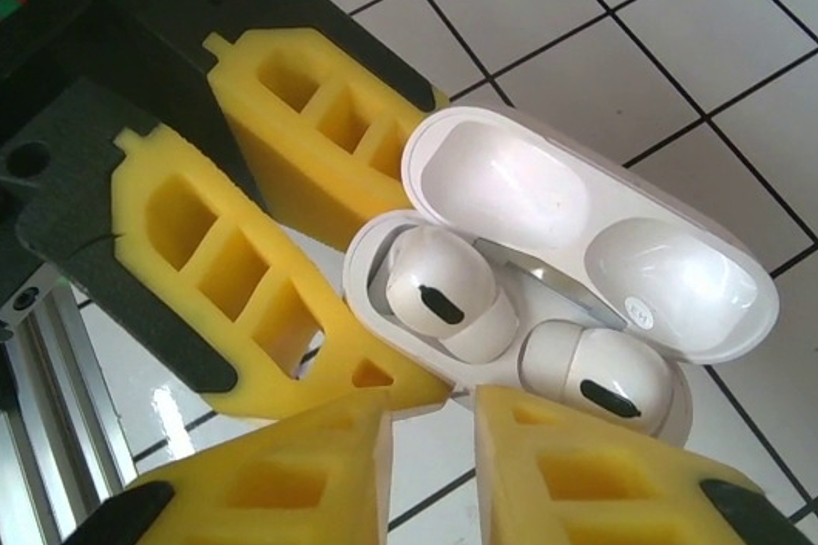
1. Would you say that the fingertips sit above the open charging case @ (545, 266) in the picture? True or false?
False
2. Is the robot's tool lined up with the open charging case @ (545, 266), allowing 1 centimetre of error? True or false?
False
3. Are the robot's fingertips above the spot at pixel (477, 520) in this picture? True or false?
True
